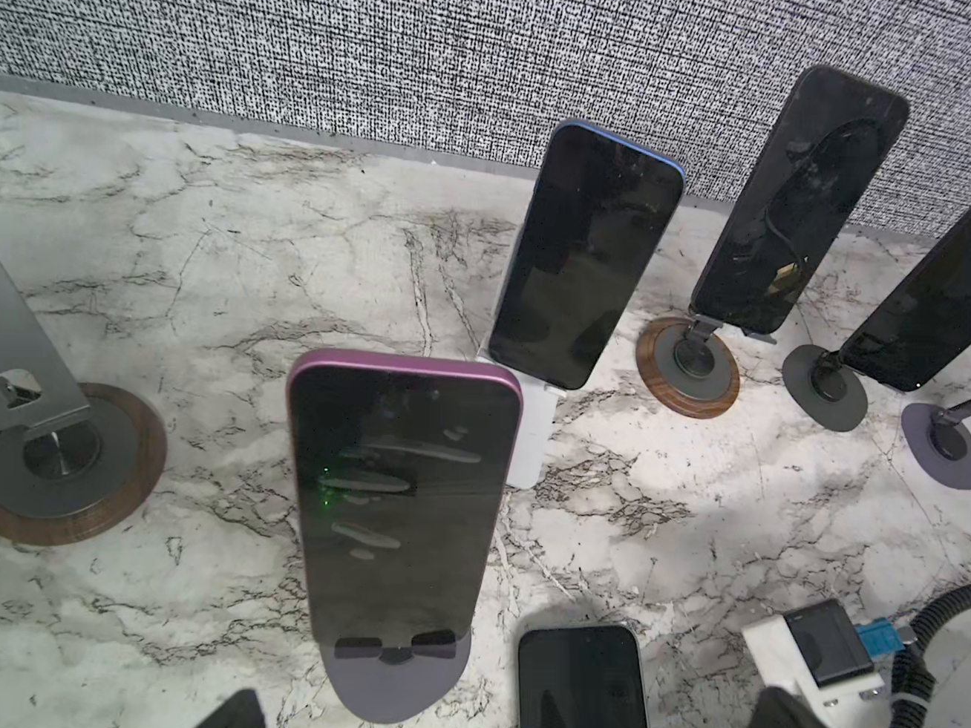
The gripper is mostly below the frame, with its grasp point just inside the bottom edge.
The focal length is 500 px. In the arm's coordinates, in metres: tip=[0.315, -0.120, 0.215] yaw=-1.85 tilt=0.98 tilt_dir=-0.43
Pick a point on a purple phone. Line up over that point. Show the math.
Purple phone: pixel (400, 502)
Where the gripper would land: (414, 721)
Gap right in the image ≈ -0.021 m
Gap up in the image ≈ 0.065 m
Image right, in the arm's axes = (cos(yaw), sin(yaw)) = (cos(-1.85), sin(-1.85)) = (-0.276, -0.961)
Image up, in the arm's axes = (-sin(yaw), cos(yaw)) = (0.961, -0.276)
Move = gap right × image right + gap up × image up = -0.021 × (-0.276, -0.961) + 0.065 × (0.961, -0.276) = (0.068, 0.002) m
New position = tip + move = (0.315, -0.120) + (0.068, 0.002) = (0.383, -0.118) m
Length of the move = √(0.068² + 0.002²) = 0.068 m
Lined up before moving (within 0.02 m)? 0.068 ≥ 0.02, so no
